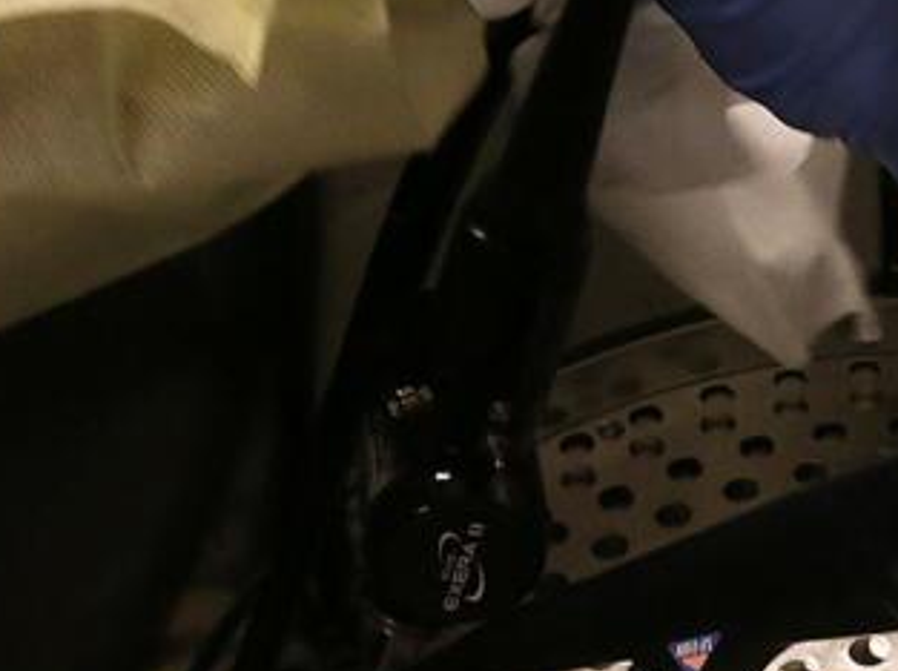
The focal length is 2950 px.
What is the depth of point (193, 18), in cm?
64.2
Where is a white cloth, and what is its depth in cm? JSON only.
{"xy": [727, 199], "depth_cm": 89.2}
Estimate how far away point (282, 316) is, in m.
0.955
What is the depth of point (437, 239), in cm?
84.9
